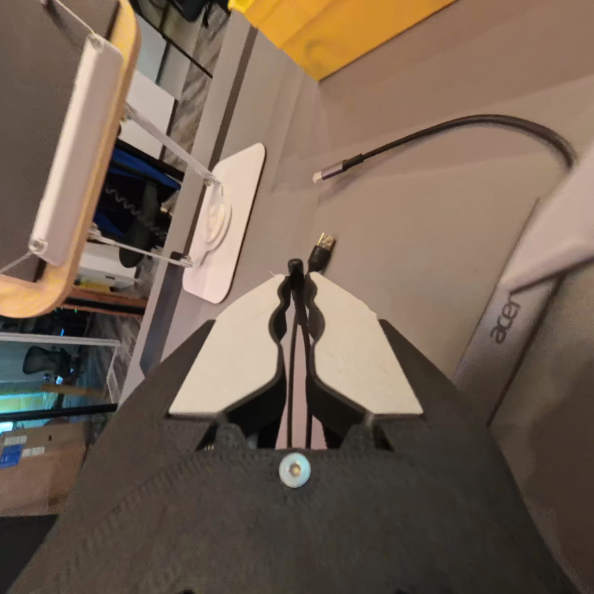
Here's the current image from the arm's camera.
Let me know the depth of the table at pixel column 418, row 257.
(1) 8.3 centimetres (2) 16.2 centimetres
2
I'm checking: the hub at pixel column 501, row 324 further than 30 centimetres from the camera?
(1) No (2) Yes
1
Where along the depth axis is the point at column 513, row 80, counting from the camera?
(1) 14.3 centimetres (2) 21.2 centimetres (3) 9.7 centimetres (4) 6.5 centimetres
1
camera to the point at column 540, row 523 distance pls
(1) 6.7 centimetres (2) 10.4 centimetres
2
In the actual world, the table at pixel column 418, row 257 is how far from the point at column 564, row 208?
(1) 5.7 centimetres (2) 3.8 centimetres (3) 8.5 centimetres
3
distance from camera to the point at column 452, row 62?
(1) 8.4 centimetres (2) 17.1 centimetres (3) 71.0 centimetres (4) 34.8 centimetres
2
